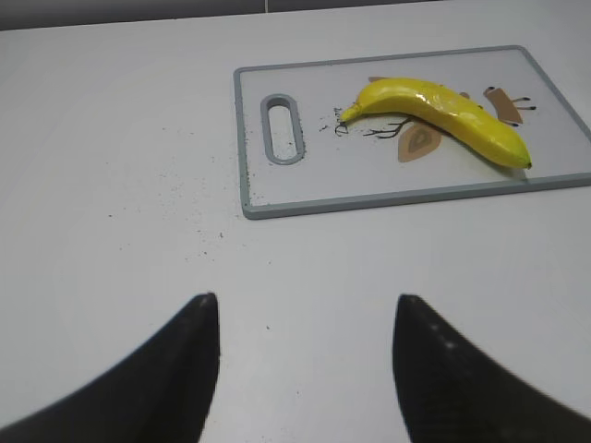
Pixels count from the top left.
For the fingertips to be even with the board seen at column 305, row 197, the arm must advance thirty centimetres.
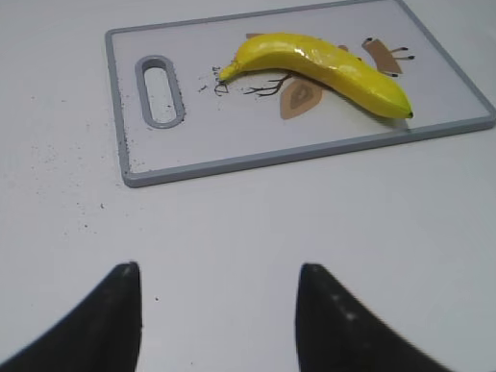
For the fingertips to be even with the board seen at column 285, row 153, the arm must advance thirty-one centimetres.
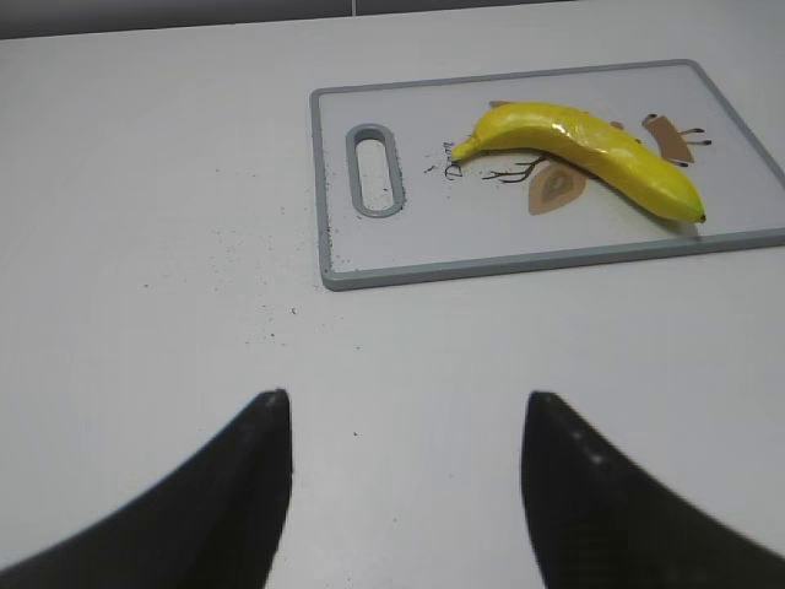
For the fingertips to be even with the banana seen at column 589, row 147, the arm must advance thirty-six centimetres.
